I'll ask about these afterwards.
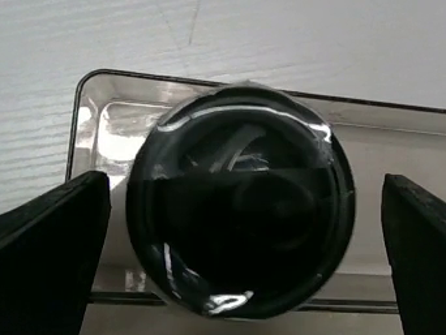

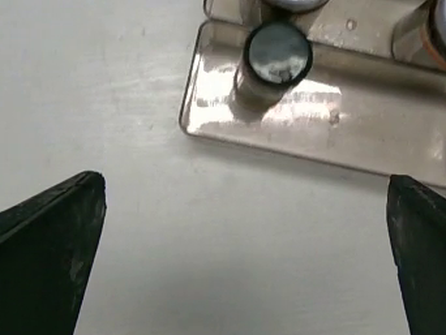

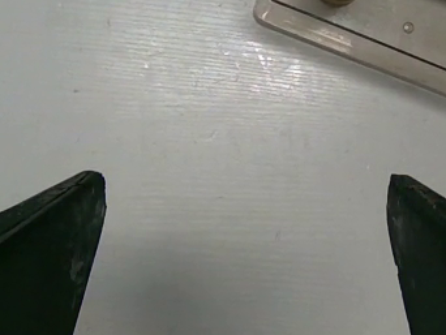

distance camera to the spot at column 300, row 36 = 365 millimeters
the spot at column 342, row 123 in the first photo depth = 254 millimeters
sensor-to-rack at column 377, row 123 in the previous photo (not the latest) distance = 399 millimeters
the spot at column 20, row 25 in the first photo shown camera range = 235 millimeters
